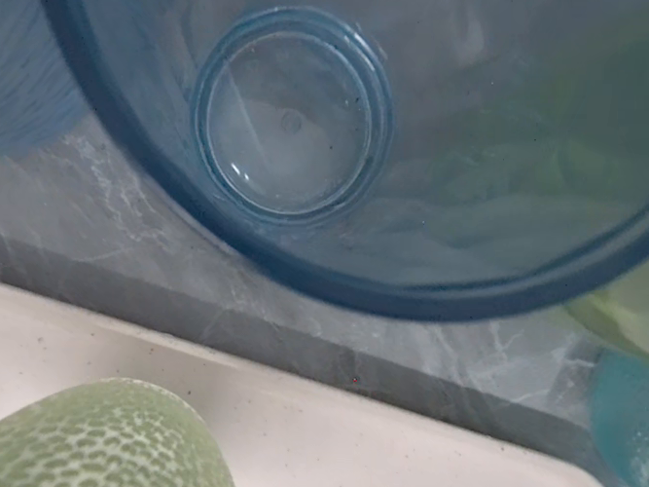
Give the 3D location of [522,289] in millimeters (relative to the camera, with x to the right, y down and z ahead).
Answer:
(20, 5, 70)

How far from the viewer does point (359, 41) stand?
21.0cm

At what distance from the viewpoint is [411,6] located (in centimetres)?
21.3

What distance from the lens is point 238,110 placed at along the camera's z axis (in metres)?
0.203

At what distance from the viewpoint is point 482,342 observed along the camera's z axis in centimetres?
21.6

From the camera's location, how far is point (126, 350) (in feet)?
0.631

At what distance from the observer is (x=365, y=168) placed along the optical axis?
0.209 m

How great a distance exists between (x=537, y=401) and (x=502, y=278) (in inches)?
6.44

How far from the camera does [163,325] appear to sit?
19.8 centimetres

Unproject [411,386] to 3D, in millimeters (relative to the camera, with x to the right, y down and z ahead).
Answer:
(28, 44, 212)

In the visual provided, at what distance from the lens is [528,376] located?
219mm

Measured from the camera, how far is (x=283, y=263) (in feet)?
0.214

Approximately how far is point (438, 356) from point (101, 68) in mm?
170

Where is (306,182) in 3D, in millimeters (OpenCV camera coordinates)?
(-6, -17, 206)

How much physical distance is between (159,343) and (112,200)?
0.043 metres
